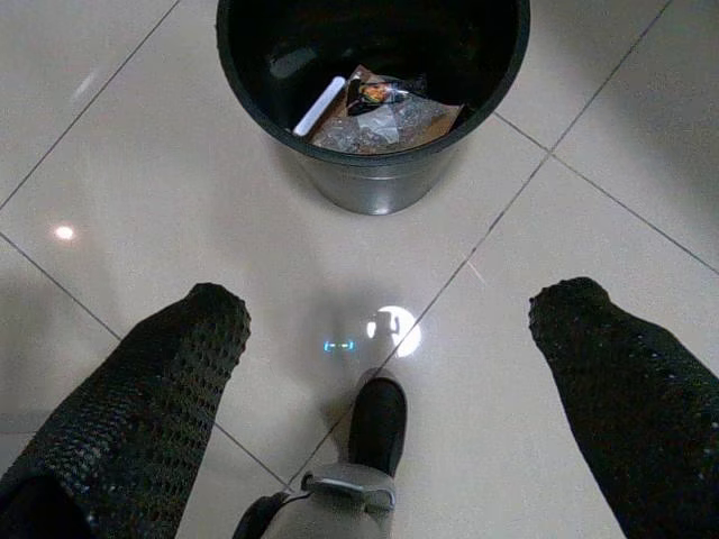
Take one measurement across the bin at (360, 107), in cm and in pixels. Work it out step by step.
Real span ≈ 20.5 cm
Edges: (244, 107), (495, 107)
Span in pixels = 495 - 244 = 251 px
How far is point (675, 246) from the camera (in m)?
0.587
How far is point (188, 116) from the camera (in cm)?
63.6
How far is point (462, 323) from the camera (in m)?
0.591
